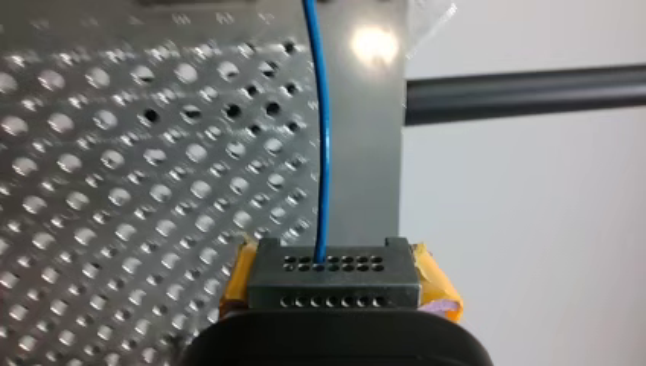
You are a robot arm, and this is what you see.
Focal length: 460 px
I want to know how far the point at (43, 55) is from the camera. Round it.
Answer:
21 centimetres.
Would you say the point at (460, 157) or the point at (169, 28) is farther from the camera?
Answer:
The point at (460, 157).
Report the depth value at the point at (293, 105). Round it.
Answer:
24 centimetres.
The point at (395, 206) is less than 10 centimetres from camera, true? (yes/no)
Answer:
No.
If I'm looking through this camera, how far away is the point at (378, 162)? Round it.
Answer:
26 centimetres.
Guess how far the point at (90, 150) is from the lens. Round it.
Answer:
23 centimetres.
